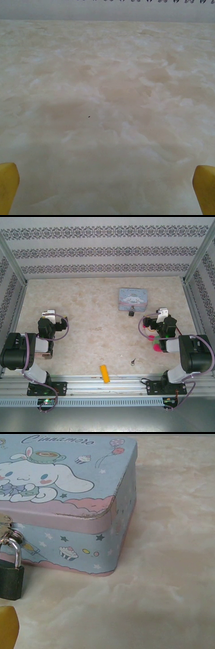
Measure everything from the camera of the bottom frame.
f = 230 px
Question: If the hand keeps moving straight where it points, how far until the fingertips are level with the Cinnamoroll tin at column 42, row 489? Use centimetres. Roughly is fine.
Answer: 11 centimetres.

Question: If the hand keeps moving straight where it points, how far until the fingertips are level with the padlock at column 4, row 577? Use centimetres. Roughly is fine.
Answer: 8 centimetres.

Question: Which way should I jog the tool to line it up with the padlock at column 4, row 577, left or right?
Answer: Left.

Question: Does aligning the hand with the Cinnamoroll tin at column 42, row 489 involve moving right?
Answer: Nope.

